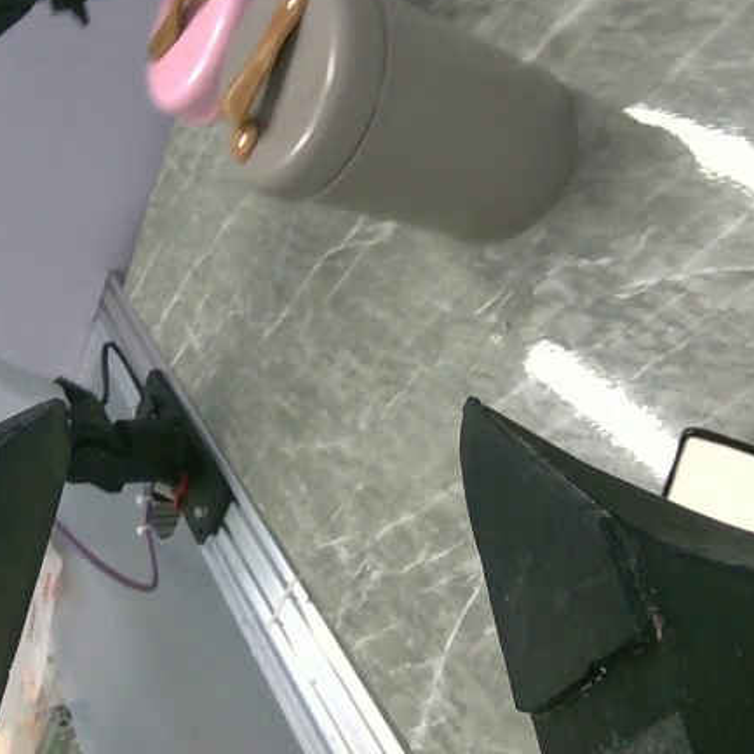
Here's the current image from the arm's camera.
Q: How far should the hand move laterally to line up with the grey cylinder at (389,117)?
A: right 0.048 m
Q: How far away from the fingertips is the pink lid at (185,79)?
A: 0.261 m
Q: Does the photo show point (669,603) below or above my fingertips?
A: below
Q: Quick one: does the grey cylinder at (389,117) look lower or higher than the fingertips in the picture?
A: higher
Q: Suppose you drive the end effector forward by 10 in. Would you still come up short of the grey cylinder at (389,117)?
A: no
